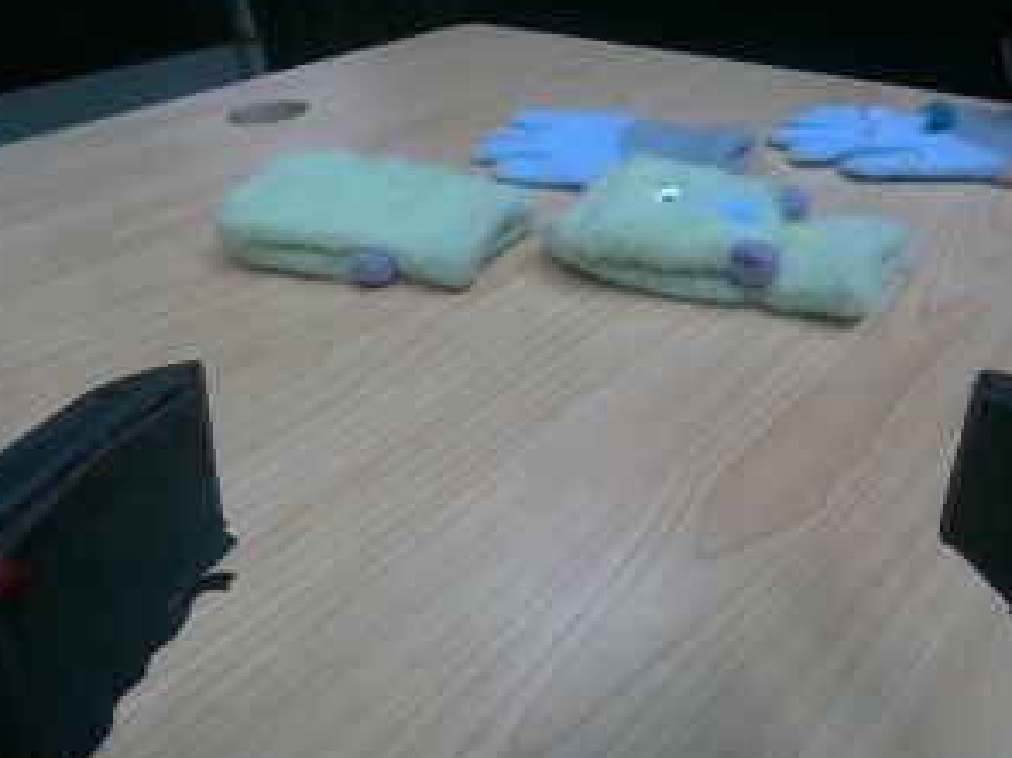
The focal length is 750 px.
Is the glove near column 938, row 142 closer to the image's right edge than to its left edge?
yes

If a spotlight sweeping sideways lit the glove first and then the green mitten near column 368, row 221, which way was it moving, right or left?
left

